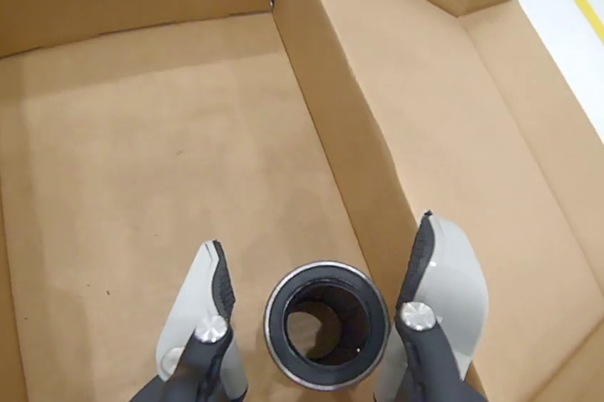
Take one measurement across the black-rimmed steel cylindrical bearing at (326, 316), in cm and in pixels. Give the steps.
Actual size ≈ 5.0 cm
Edges: (326, 261), (326, 390)
Size in pixels = 390 − 261 = 129 px
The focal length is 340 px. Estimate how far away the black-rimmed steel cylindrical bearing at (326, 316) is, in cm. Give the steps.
Distance = focal length × actual size / size in pixels = 340 × 5.0 / 129 = 13.2 cm
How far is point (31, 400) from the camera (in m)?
0.17
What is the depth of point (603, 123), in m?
1.18
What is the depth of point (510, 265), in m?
0.19
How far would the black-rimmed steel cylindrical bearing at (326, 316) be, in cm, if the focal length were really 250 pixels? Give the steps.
Distance = focal length × actual size / size in pixels = 250 × 5.0 / 129 = 9.7 cm
